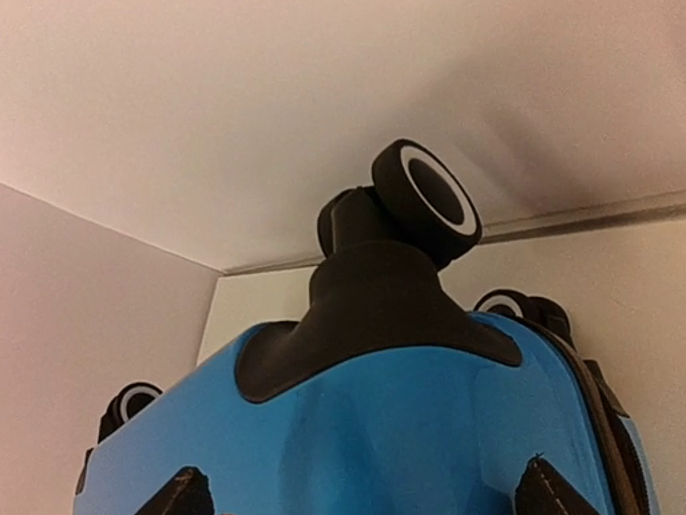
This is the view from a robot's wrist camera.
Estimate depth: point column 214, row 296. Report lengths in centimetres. 77.4 cm
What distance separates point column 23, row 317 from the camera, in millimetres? 597 mm
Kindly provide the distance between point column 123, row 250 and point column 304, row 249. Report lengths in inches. 13.8 in
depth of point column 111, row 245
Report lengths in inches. 27.3 in
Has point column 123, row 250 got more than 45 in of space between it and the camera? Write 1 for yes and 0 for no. 0
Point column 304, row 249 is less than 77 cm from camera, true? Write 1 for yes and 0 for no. 1
